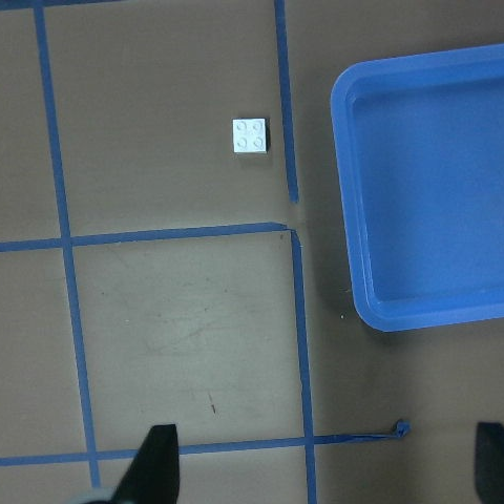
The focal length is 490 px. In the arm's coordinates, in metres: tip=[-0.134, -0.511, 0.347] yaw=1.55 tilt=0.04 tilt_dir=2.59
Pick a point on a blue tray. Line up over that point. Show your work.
Blue tray: pixel (481, 154)
Going straight down, the gripper lands at: (298, 281)
Error right in the image ≈ 0.191 m
Error up in the image ≈ 0.130 m
Image right, in the arm's axes = (cos(yaw), sin(yaw)) = (cos(1.55), sin(1.55)) = (0.021, 1.000)
Image up, in the arm's axes = (-sin(yaw), cos(yaw)) = (-1.000, 0.021)
Move = error right × image right + error up × image up = 0.191 × (0.021, 1.000) + 0.130 × (-1.000, 0.021) = (-0.126, 0.194) m
Goal = tip + move = (-0.134, -0.511) + (-0.126, 0.194) = (-0.260, -0.317) m
Distance to move = √((-0.126)² + 0.194²) = 0.231 m
Already lined up (within 0.02 m)? 0.231 ≥ 0.02, so no
